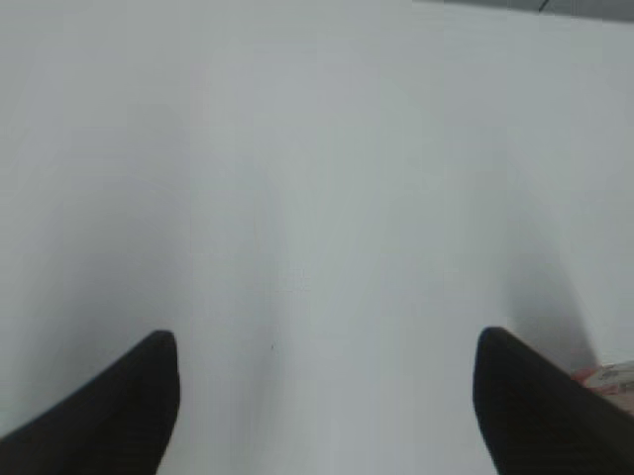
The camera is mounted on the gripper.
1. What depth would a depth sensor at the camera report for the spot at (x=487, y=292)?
0.373 metres
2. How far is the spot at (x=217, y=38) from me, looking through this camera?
0.434 metres
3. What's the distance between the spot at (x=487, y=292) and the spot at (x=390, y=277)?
0.077 metres
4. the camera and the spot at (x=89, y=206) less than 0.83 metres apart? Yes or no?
yes
